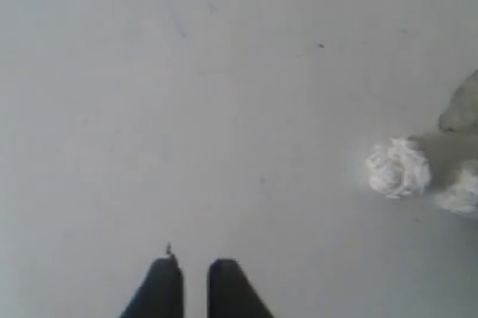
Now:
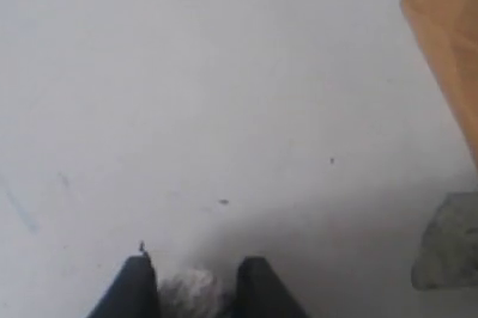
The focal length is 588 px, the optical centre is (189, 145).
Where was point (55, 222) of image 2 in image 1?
[195, 34]
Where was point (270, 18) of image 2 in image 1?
out of view
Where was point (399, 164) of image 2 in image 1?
[447, 42]
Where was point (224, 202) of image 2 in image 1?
[318, 45]
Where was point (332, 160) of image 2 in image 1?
[400, 31]
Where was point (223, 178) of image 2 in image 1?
[321, 28]
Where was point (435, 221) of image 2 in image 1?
[463, 86]
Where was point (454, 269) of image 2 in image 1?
[468, 121]
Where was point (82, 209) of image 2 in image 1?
[216, 29]
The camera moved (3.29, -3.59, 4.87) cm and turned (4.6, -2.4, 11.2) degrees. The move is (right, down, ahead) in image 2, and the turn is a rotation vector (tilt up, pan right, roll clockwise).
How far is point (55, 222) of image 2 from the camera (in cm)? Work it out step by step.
In image 1: (195, 34)
Lens distortion: small
Corrected for the turn = (195, 34) rotated by (-4.6, 2.4, -11.2) degrees = (202, 80)
Disparity in x = 202 - 55 = 147 px
Pixels from centre = 202 - 189 = 13 px
Depth = (focal length * move right - pixels from centre * move ahead) / disparity = (588 * 3.29 - 13 * 4.87) / 147 = (1934.52 - 63.31) / 147 = 1871.21 / 147 = 12.7 cm
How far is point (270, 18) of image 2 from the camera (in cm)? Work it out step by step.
In image 1: out of view, so can't triangulate
Depth by eye: about 13.4 cm
